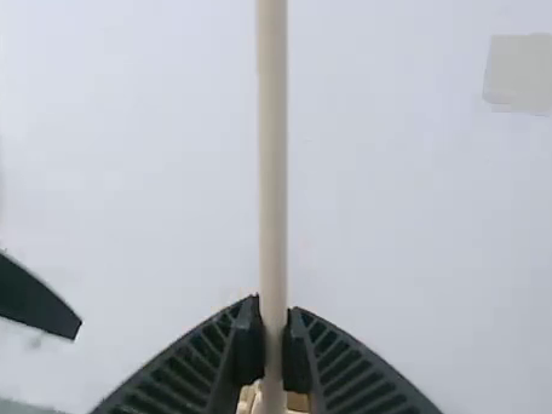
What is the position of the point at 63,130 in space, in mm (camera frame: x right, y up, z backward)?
(-214, 78, -564)

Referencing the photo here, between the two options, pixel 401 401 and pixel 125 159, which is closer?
pixel 401 401

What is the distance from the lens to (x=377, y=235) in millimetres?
467

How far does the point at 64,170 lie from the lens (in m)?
0.57

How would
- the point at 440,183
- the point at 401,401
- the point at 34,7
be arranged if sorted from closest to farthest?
the point at 401,401, the point at 440,183, the point at 34,7

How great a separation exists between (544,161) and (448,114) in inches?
3.14

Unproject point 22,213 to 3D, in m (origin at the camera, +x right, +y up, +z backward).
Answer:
(-0.271, -0.007, -0.599)

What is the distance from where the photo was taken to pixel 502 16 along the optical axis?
0.41 m

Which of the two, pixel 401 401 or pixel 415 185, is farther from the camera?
pixel 415 185

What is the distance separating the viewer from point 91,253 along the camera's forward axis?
1.900 feet

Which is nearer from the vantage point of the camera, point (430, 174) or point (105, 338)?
point (430, 174)

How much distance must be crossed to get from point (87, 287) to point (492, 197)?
0.41m

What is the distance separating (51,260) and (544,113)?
1.630 feet

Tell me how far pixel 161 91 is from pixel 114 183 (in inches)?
4.18

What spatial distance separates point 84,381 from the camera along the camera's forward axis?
1.996 feet

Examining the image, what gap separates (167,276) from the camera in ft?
1.81

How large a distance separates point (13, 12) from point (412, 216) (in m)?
0.44

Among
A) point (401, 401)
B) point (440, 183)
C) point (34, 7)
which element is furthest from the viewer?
point (34, 7)

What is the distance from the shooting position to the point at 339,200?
0.47 metres

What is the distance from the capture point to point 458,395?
1.494 ft

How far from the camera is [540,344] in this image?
426 mm

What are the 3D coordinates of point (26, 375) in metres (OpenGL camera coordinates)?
(-0.283, -0.192, -0.637)

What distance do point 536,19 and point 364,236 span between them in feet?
0.70
